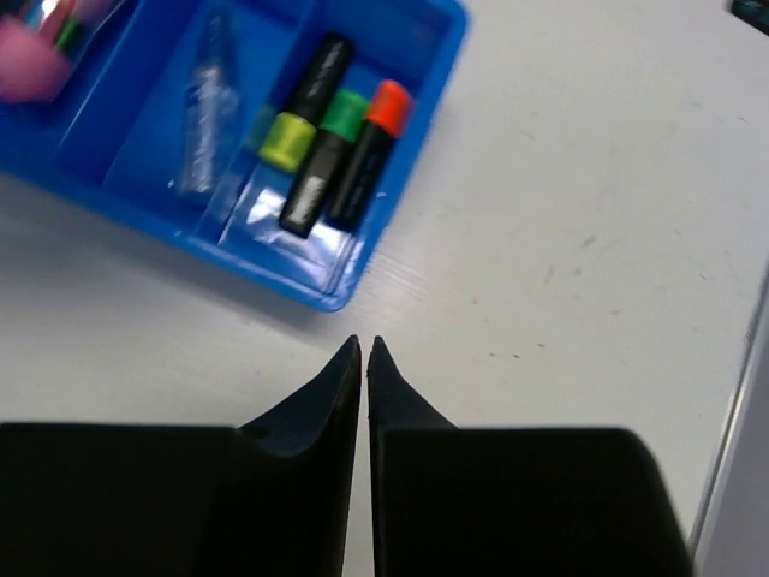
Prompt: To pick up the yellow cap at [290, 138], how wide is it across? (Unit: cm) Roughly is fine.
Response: 3 cm.

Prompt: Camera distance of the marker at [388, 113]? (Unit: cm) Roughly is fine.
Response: 32 cm.

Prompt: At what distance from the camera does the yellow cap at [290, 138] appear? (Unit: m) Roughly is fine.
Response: 0.31 m.

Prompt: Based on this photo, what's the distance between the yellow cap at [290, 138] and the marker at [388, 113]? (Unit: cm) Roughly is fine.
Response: 7 cm.

